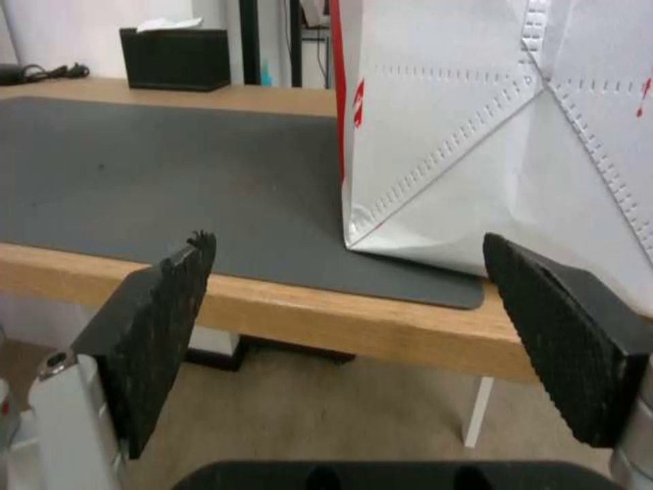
Q: Please tell me the depth of the black tissue box as seen from the camera. Tell me briefly.
A: 0.735 meters, roughly.
Q: Could you tell me how long the black tissue box is in the real world? Tell me briefly.
A: 0.231 meters.
